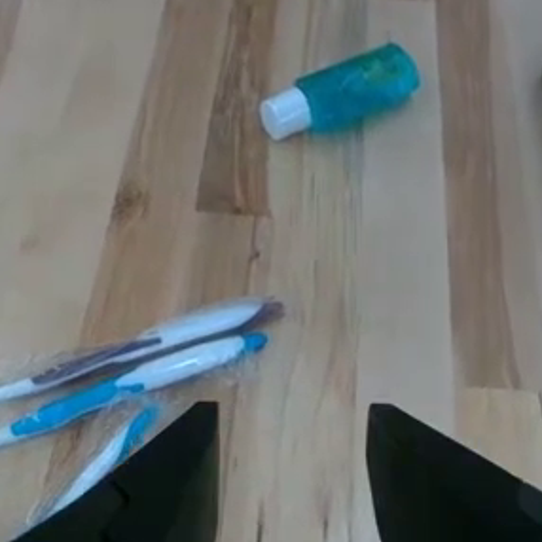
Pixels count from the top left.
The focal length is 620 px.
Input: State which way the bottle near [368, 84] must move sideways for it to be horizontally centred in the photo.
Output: left
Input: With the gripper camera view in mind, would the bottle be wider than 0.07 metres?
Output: no
